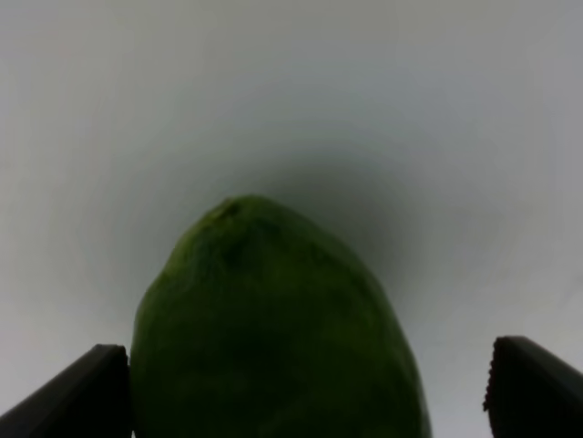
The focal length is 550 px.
Q1. Depth estimate for the point at (77, 194), please. (in cm) Reply in plain English.
A1. 14.4 cm or so.

Q2. How far does the camera sit from the point at (468, 160)? (in cm) Reply in plain English.
A2. Close to 14.5 cm.

Q3. Where along the depth axis is the point at (436, 394), counting from the camera? (in cm) Reply in plain English.
A3. I'd say 16.2 cm.

Q4. What's the range from the camera to the point at (334, 401)? (in cm) Reply in plain English.
A4. Close to 9.8 cm.

Q5. please estimate depth for the point at (35, 149)
(in cm) Reply in plain English.
A5. 14.0 cm, roughly.

Q6. Tell me how far into the scene the point at (437, 194) sits, measured from the camera. (in cm) Reply in plain English.
A6. Approximately 14.7 cm.

Q7. Can you estimate how far the point at (468, 160) is from the point at (334, 401)? (in cm) Reply in plain English.
A7. Straight line: 7.7 cm.

